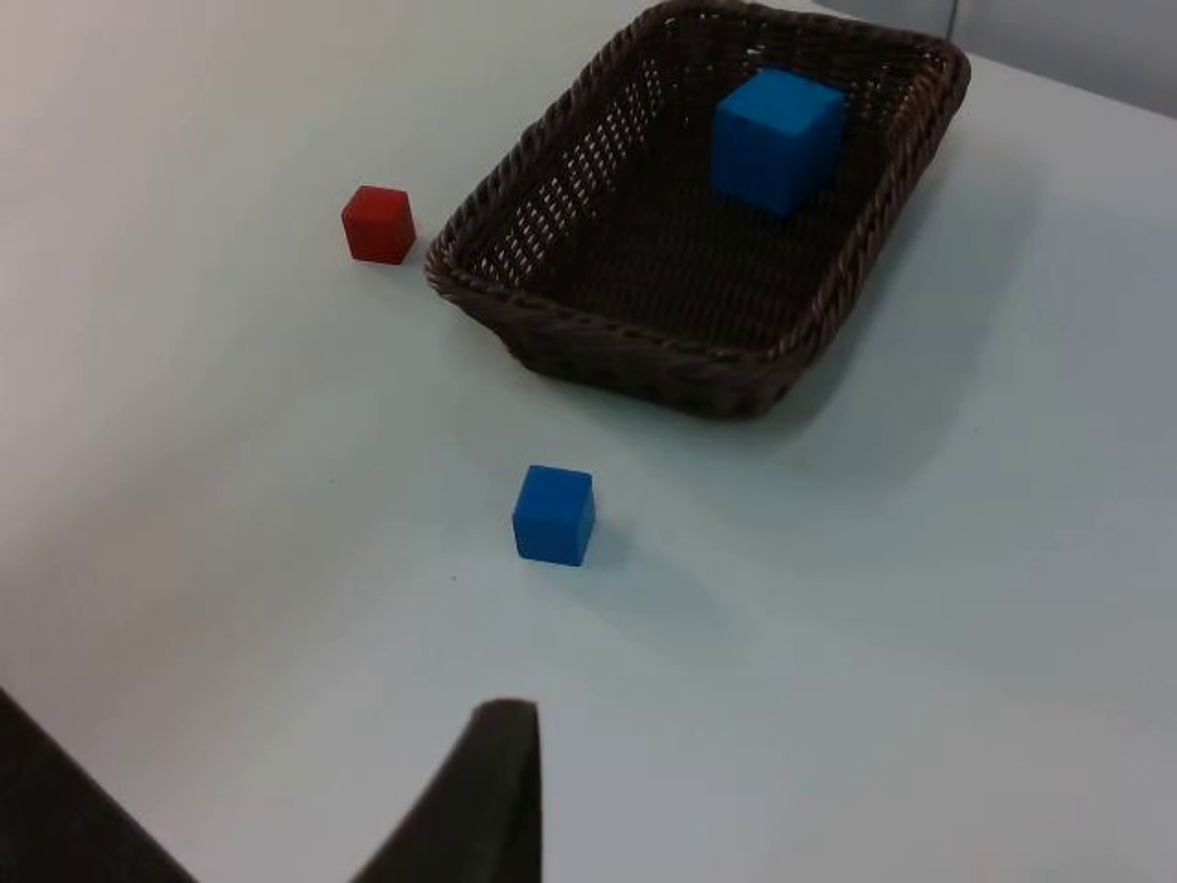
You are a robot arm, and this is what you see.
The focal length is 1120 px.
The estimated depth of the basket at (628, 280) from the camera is 582 mm.
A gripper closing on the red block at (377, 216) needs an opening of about 36 mm.
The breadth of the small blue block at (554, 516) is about 33 mm.
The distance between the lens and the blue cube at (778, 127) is 571 mm.
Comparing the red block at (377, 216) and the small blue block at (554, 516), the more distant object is the red block.
